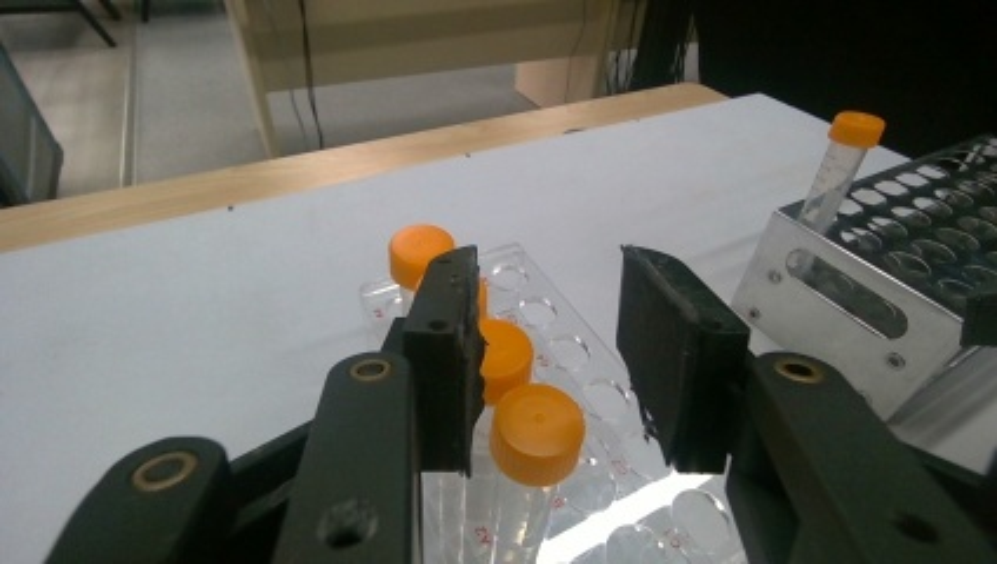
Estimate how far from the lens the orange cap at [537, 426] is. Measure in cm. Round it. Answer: 10 cm
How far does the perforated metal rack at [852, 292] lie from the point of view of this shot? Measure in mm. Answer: 259 mm
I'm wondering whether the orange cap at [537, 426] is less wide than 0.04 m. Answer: Yes
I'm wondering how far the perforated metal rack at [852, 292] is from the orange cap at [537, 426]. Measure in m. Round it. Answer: 0.24 m
